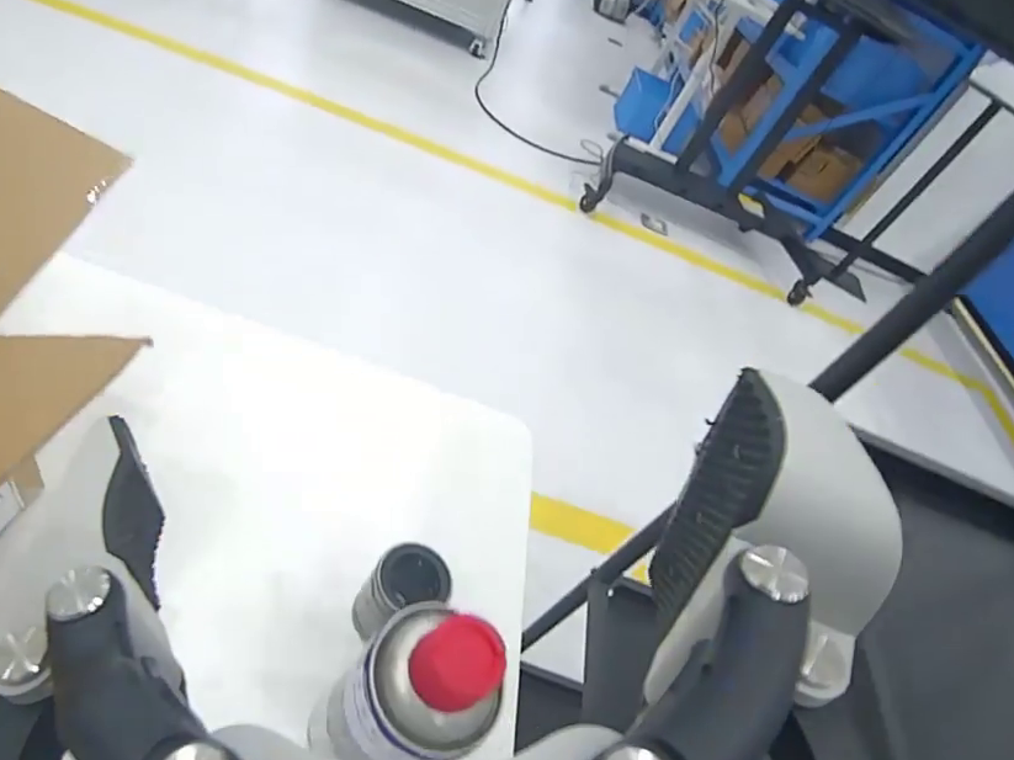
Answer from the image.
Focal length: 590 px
Prompt: Is the red cap seen at 462,658 under 3 centimeters across? True or false?
Response: false

Prompt: Relative to the spray can seen at 418,699, how far left/right, up/down and forward/back is the red cap seen at 462,658, using the camera's directions? I need it in cm.
Response: right by 1.8 centimeters, up by 1.9 centimeters and back by 0.4 centimeters

